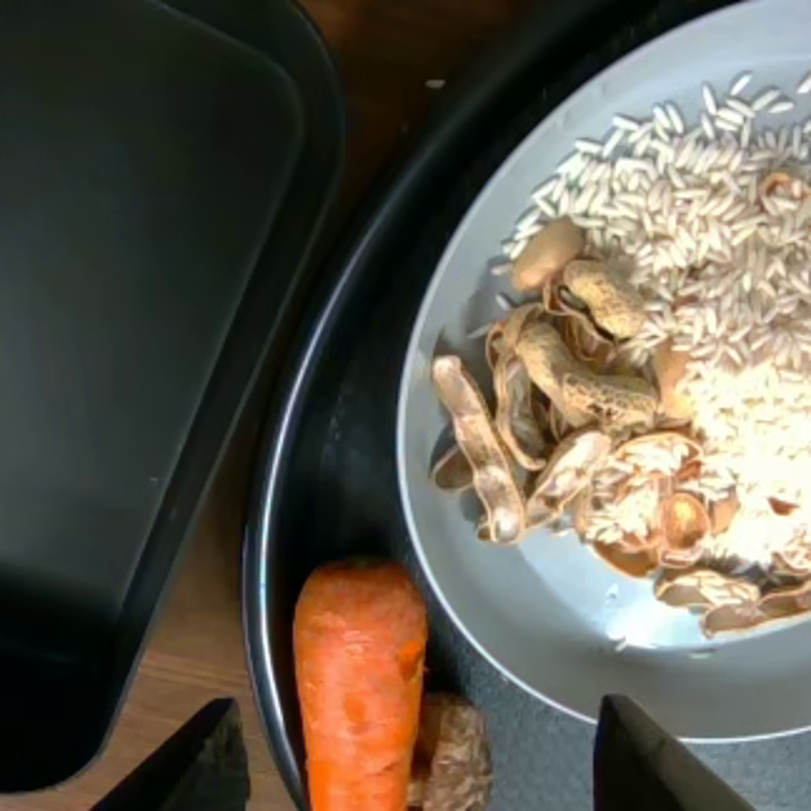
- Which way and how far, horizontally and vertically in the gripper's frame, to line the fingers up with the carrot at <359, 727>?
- 1.6 centimetres to the left; 7.4 centimetres down.
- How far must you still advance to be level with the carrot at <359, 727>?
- 7.6 centimetres.
